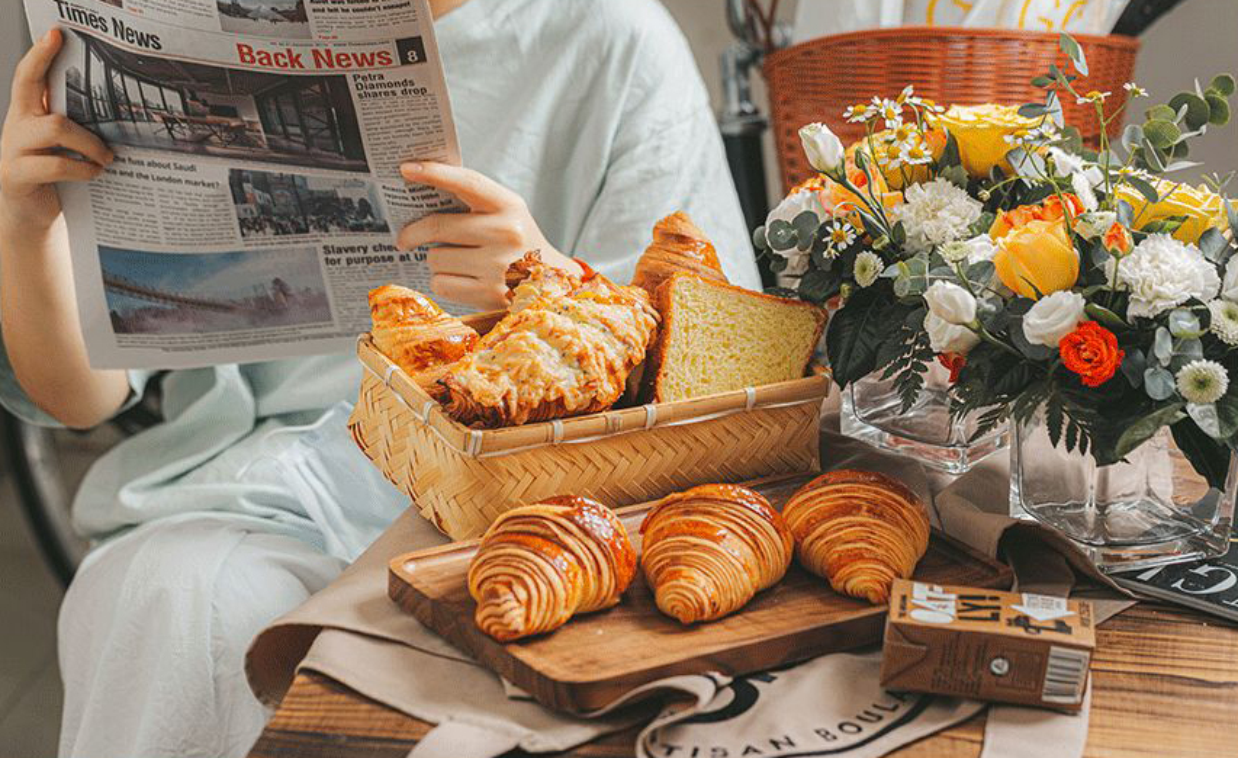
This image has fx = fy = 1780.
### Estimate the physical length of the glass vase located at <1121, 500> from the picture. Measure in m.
0.155 meters

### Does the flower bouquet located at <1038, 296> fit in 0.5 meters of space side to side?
yes

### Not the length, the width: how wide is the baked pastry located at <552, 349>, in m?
0.110 meters

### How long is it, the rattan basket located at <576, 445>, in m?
0.315 meters

